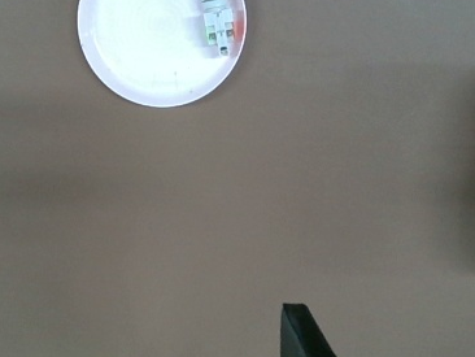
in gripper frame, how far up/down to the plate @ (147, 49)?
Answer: up by 0.11 metres
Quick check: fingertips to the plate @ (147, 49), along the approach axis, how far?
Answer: 0.42 metres
